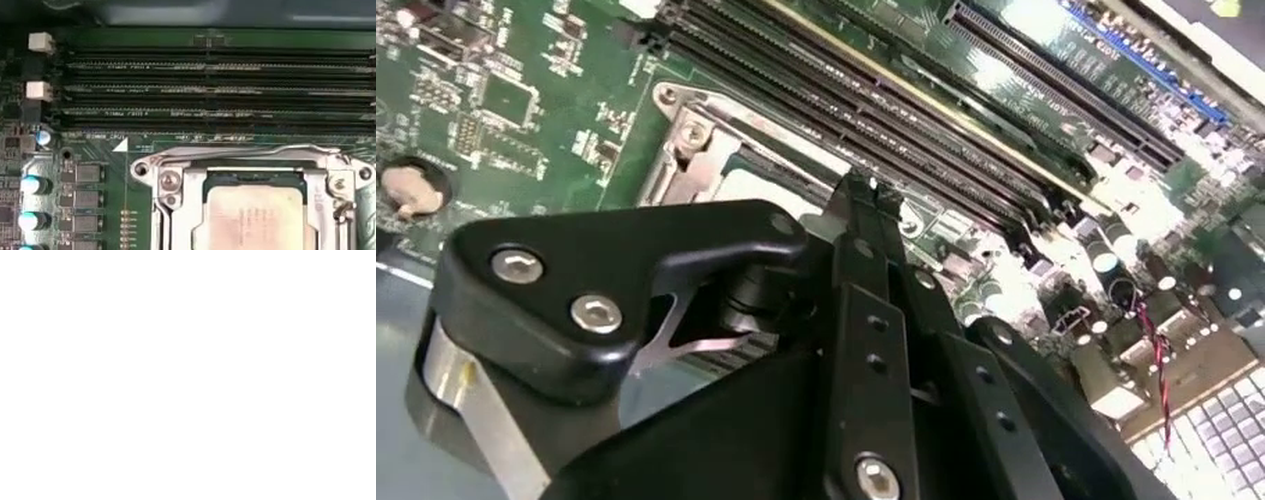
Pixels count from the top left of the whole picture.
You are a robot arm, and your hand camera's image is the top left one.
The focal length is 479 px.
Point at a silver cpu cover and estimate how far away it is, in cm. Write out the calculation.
Location: (174, 238)
Endpoints: (152, 236), (356, 240)
Size in the image = sqrt((356 - 152)**2 + (240 - 236)**2) = 204 px
True size ~ 8.3 cm
Depth = focal length * true size / size in the image = 479 * 8.3 / 204 = 19.5 cm
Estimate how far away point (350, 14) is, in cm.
19.7
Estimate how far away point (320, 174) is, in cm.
19.4
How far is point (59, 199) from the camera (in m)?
0.200
